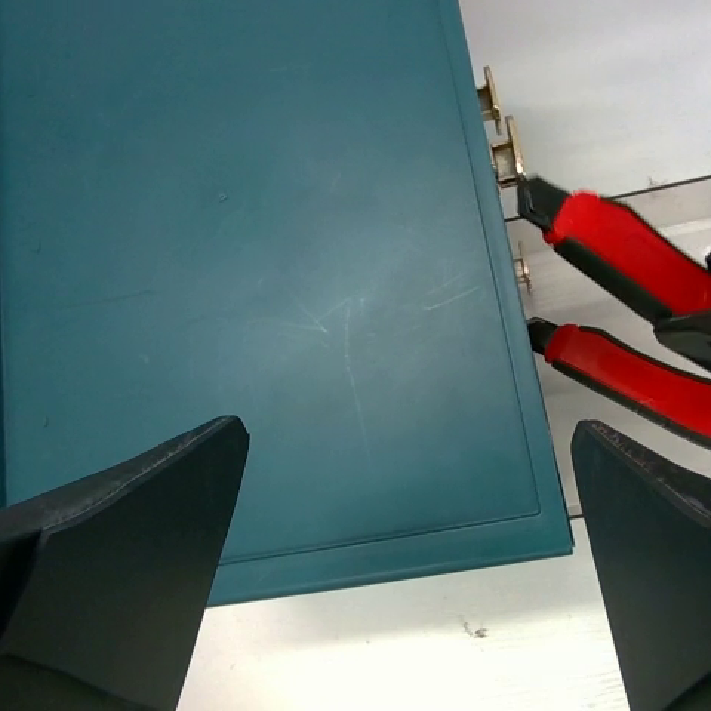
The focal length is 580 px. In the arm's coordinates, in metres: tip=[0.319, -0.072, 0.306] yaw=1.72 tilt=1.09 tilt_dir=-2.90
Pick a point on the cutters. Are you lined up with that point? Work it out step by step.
Cutters: pixel (643, 282)
Going straight down, the gripper lands at: (444, 446)
Offset right in the picture: about 0.079 m
Offset up in the picture: about 0.069 m
Picture right, in the arm's axes = (cos(yaw), sin(yaw)) = (cos(1.72), sin(1.72)) = (-0.149, 0.989)
Picture up, in the arm's axes = (-sin(yaw), cos(yaw)) = (-0.989, -0.149)
Move = offset right * picture right + offset up * picture up = 0.079 * (-0.149, 0.989) + 0.069 * (-0.989, -0.149) = (-0.080, 0.068) m
New position = tip + move = (0.319, -0.072) + (-0.080, 0.068) = (0.239, -0.004) m
Length of the move = sqrt((-0.080)^2 + 0.068^2) = 0.105 m
Lined up (within 0.02 m)? 0.105 >= 0.02, so no
